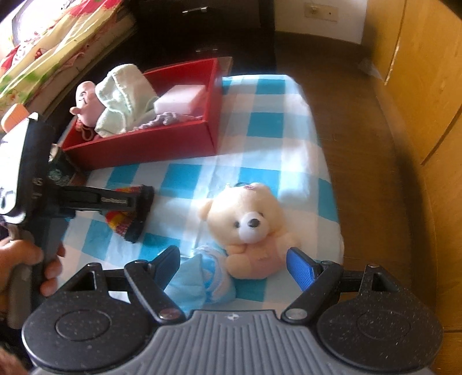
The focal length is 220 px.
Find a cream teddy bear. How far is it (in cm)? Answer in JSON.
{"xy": [244, 218], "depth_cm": 20.4}
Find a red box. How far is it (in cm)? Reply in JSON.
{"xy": [193, 138], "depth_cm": 27.6}
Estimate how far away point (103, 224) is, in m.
0.285
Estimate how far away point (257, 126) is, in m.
0.324
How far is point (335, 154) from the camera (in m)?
0.603
